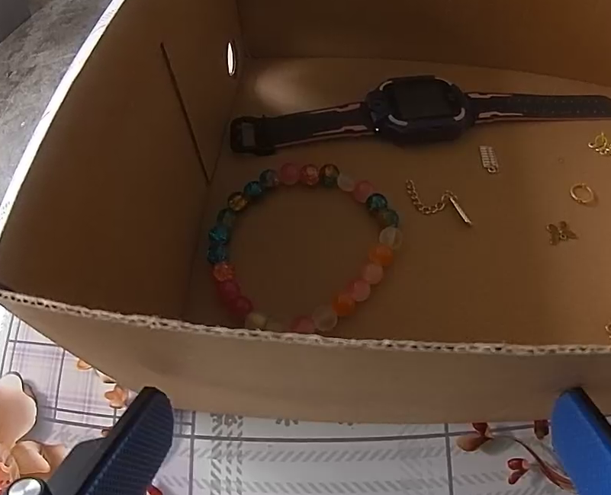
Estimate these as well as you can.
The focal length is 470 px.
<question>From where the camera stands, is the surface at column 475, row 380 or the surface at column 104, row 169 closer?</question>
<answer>surface at column 475, row 380</answer>
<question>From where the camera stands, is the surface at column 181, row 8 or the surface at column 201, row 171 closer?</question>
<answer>surface at column 181, row 8</answer>
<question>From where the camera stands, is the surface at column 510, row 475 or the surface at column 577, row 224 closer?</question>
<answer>surface at column 510, row 475</answer>
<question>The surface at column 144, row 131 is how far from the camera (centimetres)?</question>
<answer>15.1</answer>
